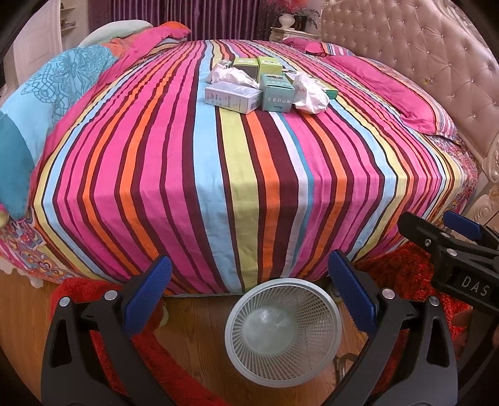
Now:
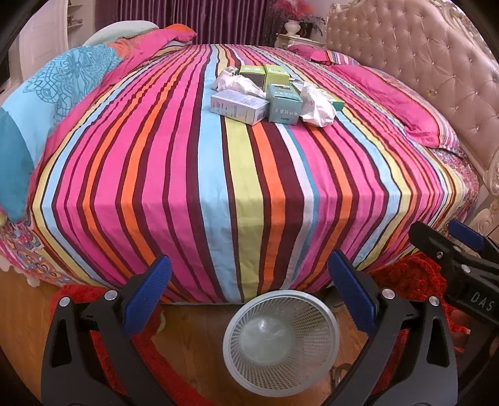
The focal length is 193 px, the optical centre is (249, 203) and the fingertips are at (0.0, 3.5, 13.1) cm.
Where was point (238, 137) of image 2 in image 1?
[232, 125]
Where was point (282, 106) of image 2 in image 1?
[275, 95]
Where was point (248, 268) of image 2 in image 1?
[246, 254]
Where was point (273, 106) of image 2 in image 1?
[266, 95]
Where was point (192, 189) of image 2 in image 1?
[188, 175]
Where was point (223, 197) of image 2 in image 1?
[218, 182]
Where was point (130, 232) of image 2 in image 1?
[129, 222]
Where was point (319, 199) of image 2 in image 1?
[314, 182]
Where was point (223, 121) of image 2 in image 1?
[218, 111]
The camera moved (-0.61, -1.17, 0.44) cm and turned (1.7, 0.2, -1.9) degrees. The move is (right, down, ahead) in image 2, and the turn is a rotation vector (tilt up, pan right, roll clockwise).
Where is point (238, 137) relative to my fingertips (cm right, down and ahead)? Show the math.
Match in image 1: (232, 125)
Lens distortion: small
Without the rotation = (232, 125) rotated by (-1.7, -0.2, 1.9) degrees = (234, 131)
Shift in y = 131 - 137 = -6 px, too small to triangulate
Depth by eye ≈ 25.3 cm
Right of the camera ≈ -1.5 cm
Down from the camera ≈ -9.2 cm
Offset = (right, down, depth) - fingertips = (-1.5, -9.2, 25.3) - (0.0, 3.5, 13.1) = (-1.5, -12.7, 12.2) cm
Is that point where the fingertips would close? no
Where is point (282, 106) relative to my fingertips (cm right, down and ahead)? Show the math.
Match in image 1: (275, 95)
Lens distortion: too large to triangulate
Depth by eye ≈ 26.5 cm
Right of the camera ≈ 5.1 cm
Down from the camera ≈ -14.8 cm
Offset = (right, down, depth) - fingertips = (5.1, -14.8, 26.5) - (0.0, 3.5, 13.1) = (5.1, -18.3, 13.4) cm
Is that point where the fingertips would close? no
